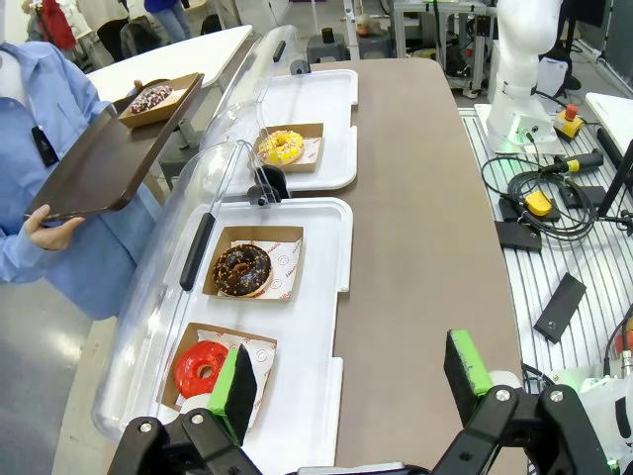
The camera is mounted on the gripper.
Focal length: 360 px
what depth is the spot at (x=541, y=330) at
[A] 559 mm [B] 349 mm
[A] 559 mm
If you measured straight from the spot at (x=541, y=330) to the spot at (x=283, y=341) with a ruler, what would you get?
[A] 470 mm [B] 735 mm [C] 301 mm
[A] 470 mm
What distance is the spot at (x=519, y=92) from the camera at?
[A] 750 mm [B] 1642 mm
[A] 750 mm
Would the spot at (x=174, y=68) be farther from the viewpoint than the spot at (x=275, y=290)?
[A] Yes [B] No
[A] Yes
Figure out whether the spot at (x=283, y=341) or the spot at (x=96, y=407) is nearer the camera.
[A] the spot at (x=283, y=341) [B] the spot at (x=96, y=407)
[B] the spot at (x=96, y=407)
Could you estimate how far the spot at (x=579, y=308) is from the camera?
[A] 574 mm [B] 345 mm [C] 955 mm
[A] 574 mm
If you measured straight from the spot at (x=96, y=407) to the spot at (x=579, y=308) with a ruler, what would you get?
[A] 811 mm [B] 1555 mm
[A] 811 mm
